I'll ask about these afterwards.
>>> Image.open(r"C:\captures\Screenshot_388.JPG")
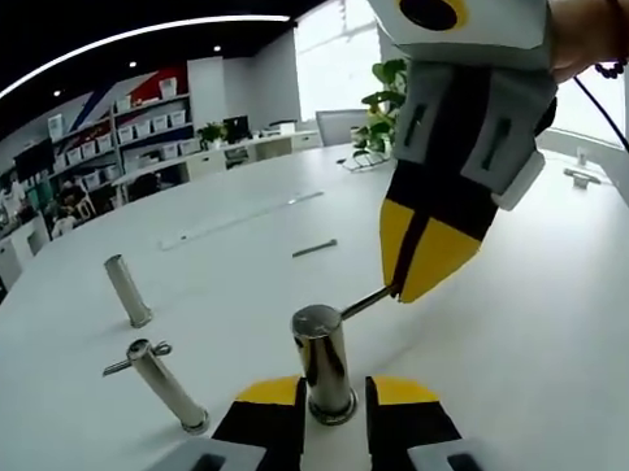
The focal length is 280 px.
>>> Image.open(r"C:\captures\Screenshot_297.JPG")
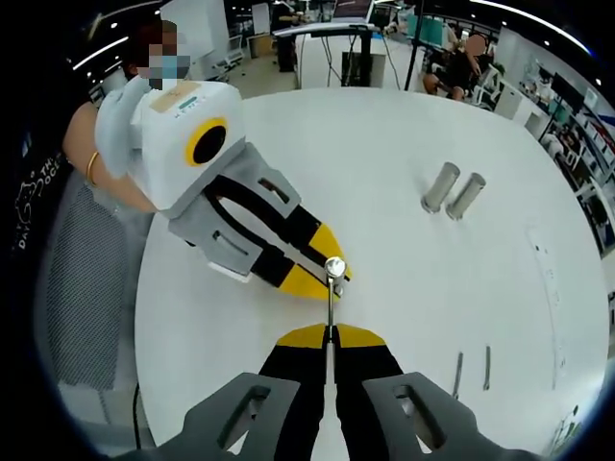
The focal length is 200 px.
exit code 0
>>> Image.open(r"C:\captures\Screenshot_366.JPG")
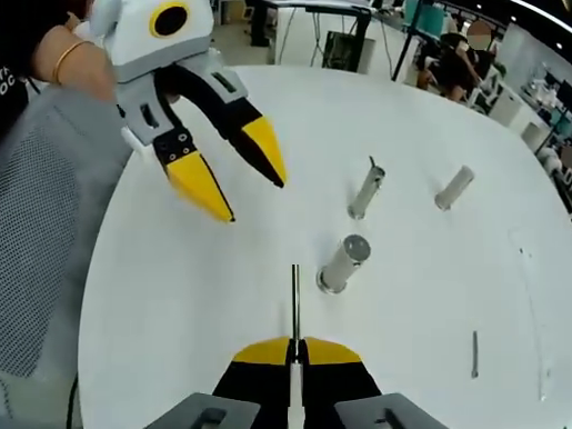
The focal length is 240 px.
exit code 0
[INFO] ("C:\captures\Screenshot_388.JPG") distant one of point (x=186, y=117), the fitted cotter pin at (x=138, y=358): point (x=186, y=117)
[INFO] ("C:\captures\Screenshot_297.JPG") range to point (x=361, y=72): 0.60 m
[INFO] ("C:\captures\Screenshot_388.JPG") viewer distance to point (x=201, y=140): 3.16 m
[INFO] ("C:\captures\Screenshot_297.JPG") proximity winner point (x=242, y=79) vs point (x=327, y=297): point (x=327, y=297)
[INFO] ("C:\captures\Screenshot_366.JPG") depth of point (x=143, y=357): 0.14 m
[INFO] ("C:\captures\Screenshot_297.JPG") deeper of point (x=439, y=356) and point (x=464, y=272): point (x=464, y=272)
